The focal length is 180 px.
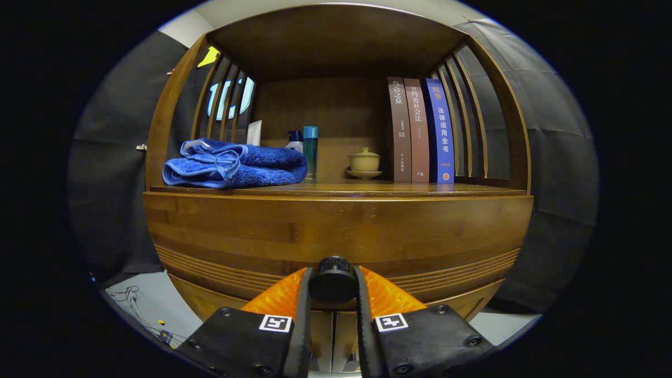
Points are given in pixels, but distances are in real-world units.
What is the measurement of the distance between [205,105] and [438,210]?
432 millimetres

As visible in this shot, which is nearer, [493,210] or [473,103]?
[493,210]

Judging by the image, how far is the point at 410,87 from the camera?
31.3 cm

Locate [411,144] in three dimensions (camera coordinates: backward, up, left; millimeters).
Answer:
(-332, 100, -147)

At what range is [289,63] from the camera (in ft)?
1.240

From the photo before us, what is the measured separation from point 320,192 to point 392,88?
31.8 cm

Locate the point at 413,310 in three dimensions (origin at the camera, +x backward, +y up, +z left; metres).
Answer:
(-0.067, -0.071, -0.040)

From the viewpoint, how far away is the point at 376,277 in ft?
0.383

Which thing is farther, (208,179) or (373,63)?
(373,63)

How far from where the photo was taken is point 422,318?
2.11 inches

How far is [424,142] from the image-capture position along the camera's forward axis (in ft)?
1.070

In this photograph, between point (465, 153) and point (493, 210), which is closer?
point (493, 210)

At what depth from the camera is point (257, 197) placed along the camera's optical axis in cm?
15.3

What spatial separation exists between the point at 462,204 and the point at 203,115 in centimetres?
45.5

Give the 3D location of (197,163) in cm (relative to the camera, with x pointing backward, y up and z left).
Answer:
(-17.4, 3.7, 16.6)

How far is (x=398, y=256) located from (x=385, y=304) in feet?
0.264

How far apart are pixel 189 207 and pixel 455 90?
1.695ft

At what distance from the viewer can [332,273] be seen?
0.374 feet

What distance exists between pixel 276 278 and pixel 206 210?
0.336 feet

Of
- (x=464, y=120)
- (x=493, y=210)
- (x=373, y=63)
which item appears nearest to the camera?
(x=493, y=210)

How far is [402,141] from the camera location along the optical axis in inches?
13.00

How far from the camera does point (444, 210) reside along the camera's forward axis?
148mm

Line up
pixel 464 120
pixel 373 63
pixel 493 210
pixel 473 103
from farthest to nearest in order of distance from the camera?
1. pixel 373 63
2. pixel 464 120
3. pixel 473 103
4. pixel 493 210
